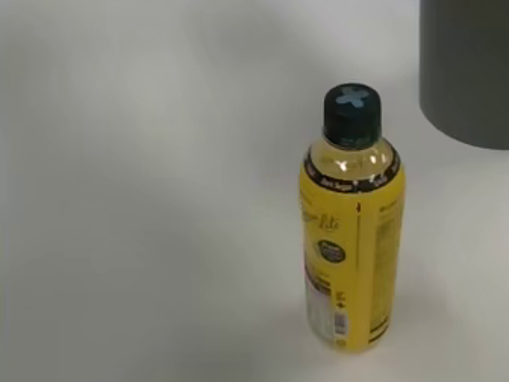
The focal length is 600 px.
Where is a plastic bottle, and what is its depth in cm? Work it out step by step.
Pixel: (353, 190)
Opposite edges: (303, 217), (400, 217)
Size in pixels = 400 − 303 = 97 px
Physical size ≈ 5.7 cm
Distance from the camera = focal length × physical size ÷ size in pixels = 600 × 5.7 ÷ 97 = 35.3 cm
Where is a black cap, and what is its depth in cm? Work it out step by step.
Pixel: (347, 117)
Opposite edges: (352, 84), (352, 149)
Size in pixels = 149 − 84 = 65 px
Physical size ≈ 3.4 cm
Distance from the camera = focal length × physical size ÷ size in pixels = 600 × 3.4 ÷ 65 = 31.4 cm
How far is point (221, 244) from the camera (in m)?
0.515
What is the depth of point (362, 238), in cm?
34.6
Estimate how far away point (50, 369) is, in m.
0.426
